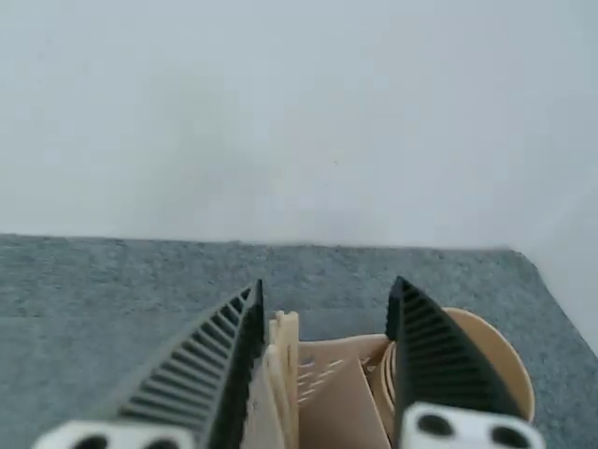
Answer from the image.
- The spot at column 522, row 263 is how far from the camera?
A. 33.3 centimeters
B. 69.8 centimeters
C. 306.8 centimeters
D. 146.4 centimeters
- B. 69.8 centimeters
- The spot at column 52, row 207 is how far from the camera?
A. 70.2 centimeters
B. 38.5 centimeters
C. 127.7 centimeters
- B. 38.5 centimeters
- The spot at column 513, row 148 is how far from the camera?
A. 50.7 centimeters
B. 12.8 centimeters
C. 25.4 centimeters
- A. 50.7 centimeters
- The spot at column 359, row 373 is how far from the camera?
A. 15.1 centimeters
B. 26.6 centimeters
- B. 26.6 centimeters
